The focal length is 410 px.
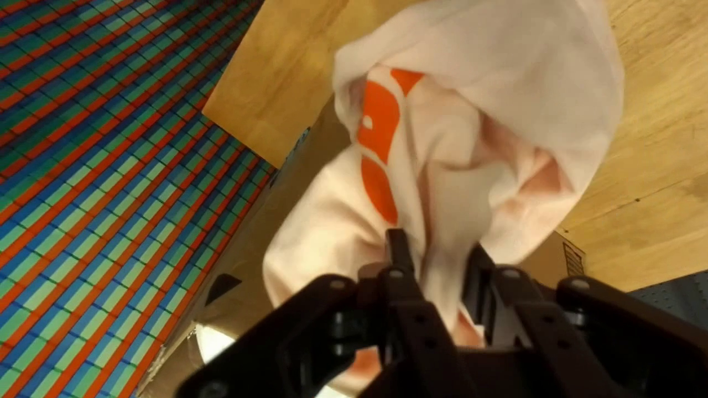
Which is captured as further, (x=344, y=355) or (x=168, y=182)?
(x=168, y=182)

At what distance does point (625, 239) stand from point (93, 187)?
0.80 m

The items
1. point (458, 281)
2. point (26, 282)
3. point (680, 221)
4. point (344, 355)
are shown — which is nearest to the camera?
point (344, 355)

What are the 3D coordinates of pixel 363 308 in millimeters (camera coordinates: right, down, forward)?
(2, 31, 118)

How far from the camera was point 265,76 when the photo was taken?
491mm

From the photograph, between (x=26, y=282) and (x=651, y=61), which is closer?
(x=651, y=61)

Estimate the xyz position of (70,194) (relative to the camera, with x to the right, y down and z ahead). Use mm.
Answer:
(-461, -11, 657)

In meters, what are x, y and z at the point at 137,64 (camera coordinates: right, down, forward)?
(-0.441, -0.276, 0.822)

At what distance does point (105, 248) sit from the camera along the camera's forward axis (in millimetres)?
656

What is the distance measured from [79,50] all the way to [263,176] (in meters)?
0.41

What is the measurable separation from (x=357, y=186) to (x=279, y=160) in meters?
0.42

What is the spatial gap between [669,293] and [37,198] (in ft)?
4.34

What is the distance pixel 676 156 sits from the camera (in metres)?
0.42

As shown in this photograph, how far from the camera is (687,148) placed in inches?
16.12

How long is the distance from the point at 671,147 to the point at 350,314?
1.468 ft

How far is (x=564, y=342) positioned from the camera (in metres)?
0.09

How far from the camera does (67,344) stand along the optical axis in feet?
1.90

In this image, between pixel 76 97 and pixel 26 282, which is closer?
pixel 26 282

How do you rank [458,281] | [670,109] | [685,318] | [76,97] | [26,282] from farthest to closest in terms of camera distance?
1. [685,318]
2. [76,97]
3. [26,282]
4. [670,109]
5. [458,281]

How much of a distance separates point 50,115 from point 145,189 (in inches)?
7.51

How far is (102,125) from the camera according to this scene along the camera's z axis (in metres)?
0.73

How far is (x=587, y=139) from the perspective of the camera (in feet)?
0.54

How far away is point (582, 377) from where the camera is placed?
7.6cm
